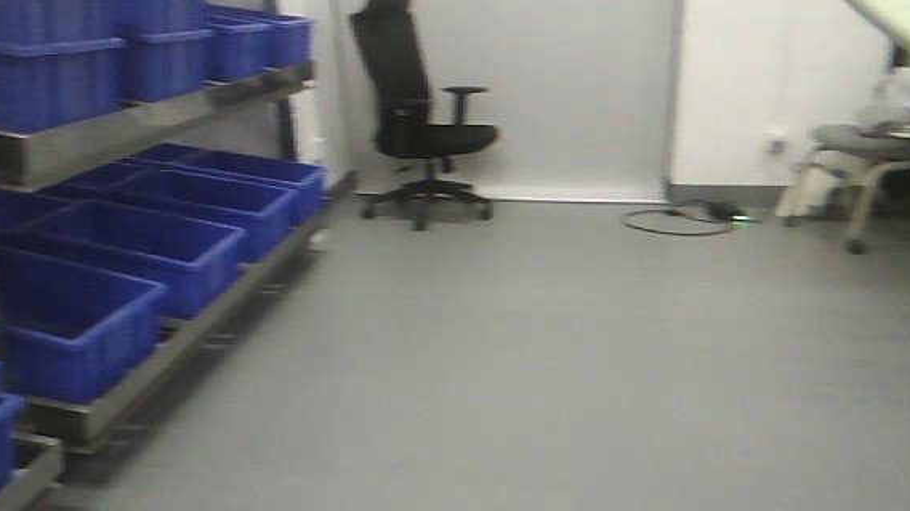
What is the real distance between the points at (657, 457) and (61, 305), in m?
1.499
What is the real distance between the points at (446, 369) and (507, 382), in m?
0.201
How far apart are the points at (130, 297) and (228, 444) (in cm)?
41.5
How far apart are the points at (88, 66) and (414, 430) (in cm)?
105.9
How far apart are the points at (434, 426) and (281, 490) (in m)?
0.422
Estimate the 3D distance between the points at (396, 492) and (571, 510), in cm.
37.9
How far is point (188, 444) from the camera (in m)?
1.964
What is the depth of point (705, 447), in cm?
183.0
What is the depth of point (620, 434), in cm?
187.5
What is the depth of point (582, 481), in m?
1.733
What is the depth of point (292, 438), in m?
1.931
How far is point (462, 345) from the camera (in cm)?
249.8
